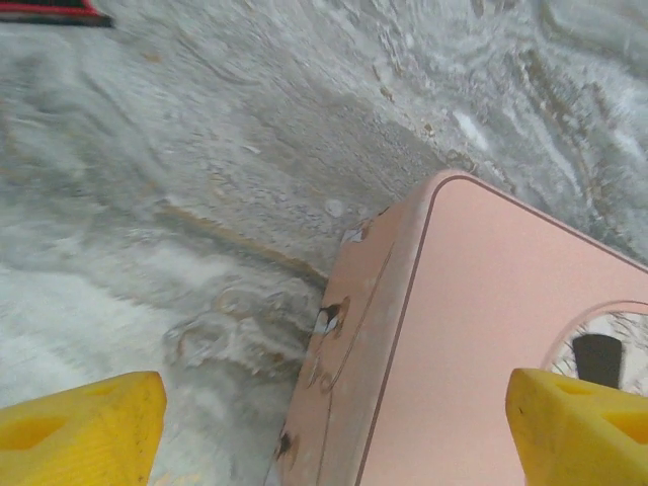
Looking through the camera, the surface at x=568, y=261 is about 15.4 centimetres away.
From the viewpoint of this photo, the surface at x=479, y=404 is 13.1 centimetres away.
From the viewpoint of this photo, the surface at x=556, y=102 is 29.5 centimetres away.
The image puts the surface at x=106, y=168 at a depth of 18.3 centimetres.
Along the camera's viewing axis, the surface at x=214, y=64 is 20.9 centimetres out.
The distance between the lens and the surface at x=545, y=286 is 14.8 centimetres.
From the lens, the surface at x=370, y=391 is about 12.2 centimetres away.
